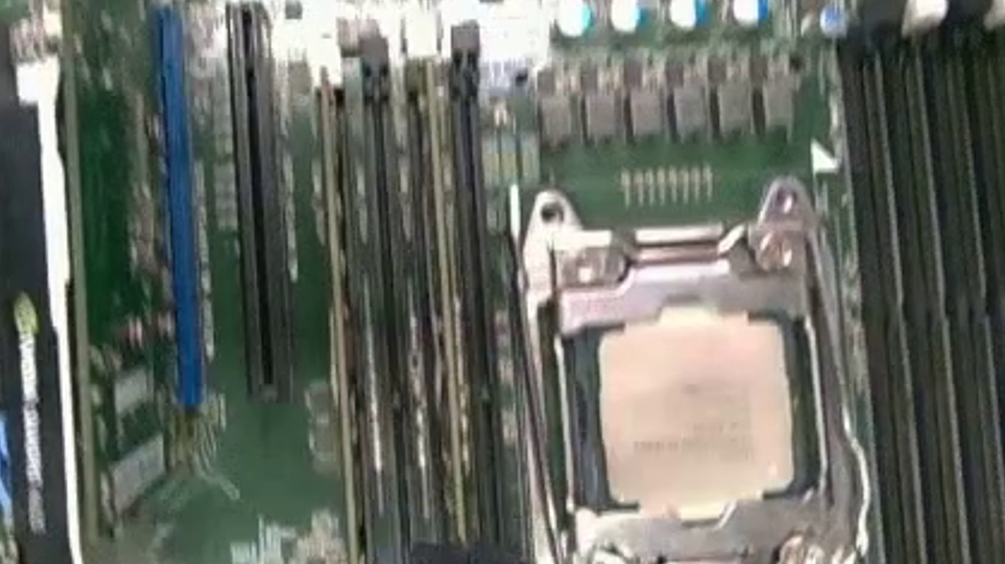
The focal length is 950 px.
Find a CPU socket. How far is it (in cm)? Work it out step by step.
Location: (691, 452)
Edge pixels: (523, 413), (851, 397)
Span in the image = sqrt((851 - 523)^2 + (413 - 397)^2) = 328 px
Physical span: about 7.6 cm
Depth = focal length * physical span / span in the image = 950 * 7.6 / 328 = 22.0 cm
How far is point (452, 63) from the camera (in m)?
0.22
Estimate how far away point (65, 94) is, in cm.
15.3
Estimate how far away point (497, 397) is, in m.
0.22
